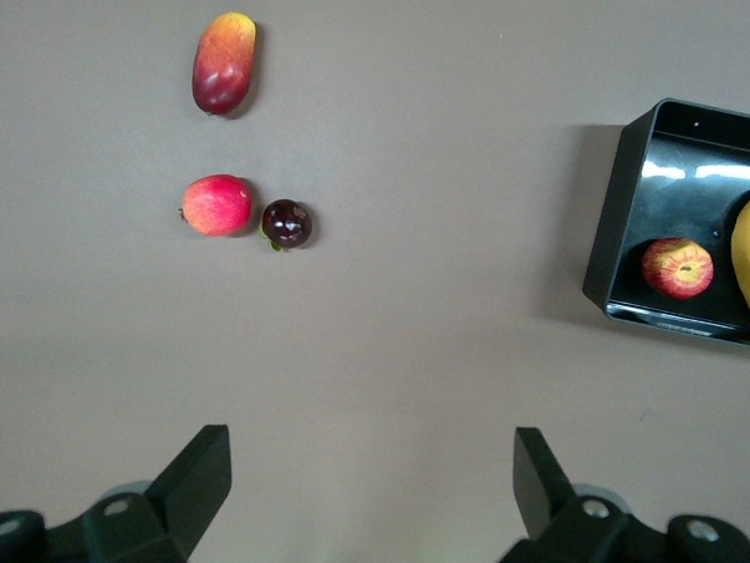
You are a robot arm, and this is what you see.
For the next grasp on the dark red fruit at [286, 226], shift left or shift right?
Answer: left
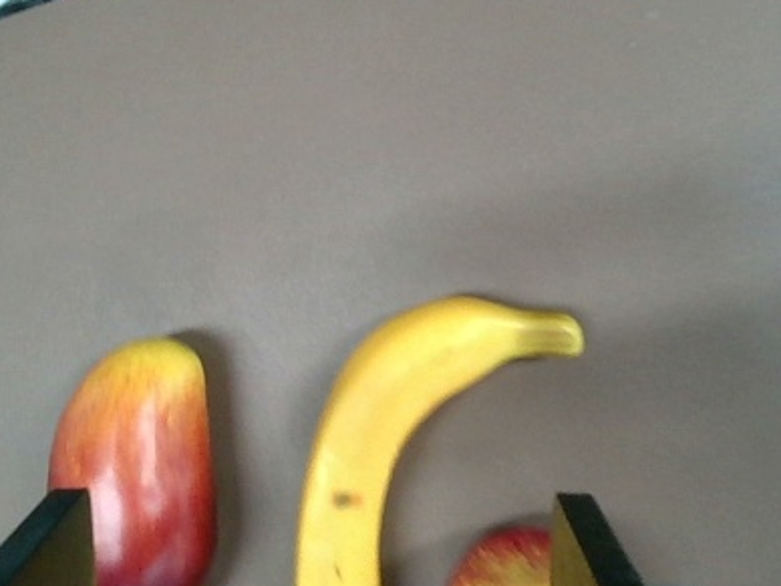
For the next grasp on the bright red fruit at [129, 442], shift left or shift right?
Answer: left
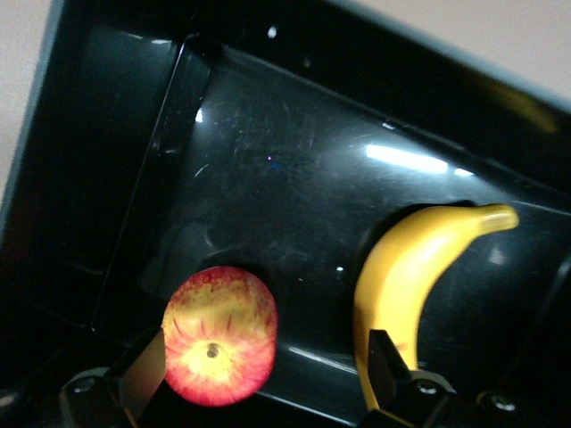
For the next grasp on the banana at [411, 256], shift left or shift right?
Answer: right
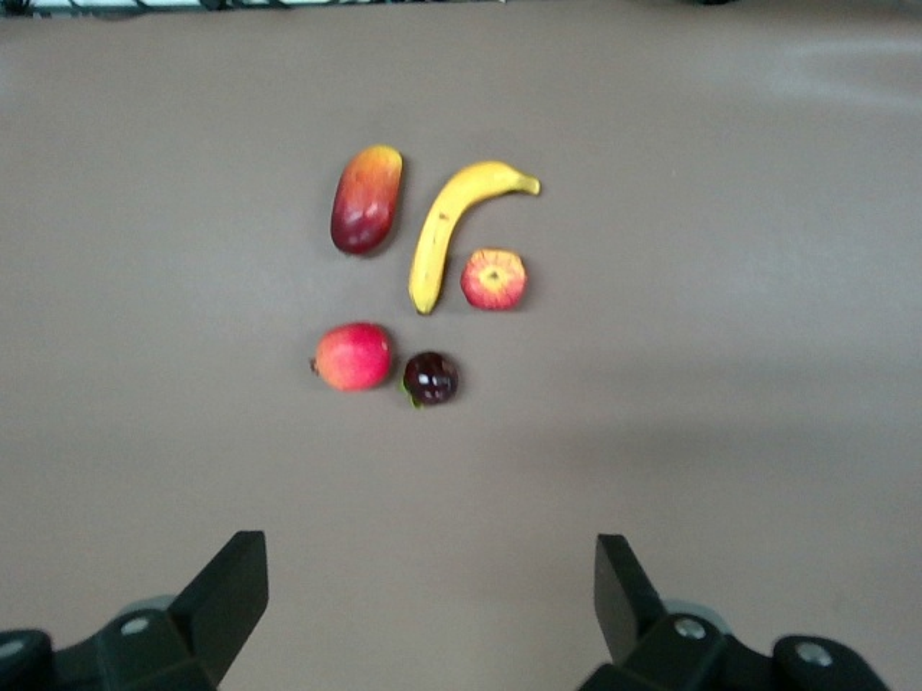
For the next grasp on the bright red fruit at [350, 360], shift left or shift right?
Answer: left
